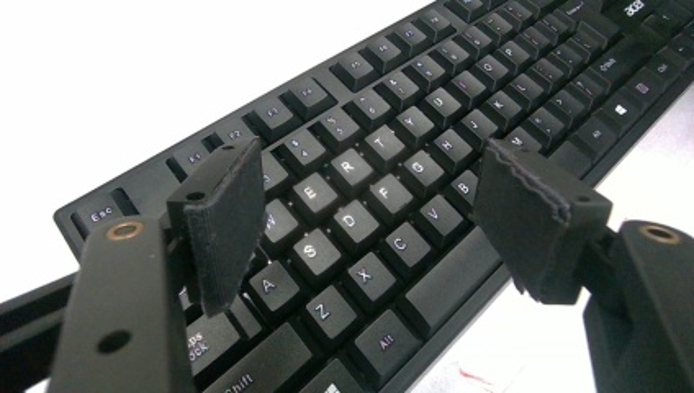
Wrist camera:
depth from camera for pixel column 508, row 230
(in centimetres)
9

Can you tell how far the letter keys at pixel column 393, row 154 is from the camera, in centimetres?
15

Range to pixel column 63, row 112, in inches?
7

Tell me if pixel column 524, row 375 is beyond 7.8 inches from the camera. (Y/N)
N.

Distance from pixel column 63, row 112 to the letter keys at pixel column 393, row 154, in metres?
0.16

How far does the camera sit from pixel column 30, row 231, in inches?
6

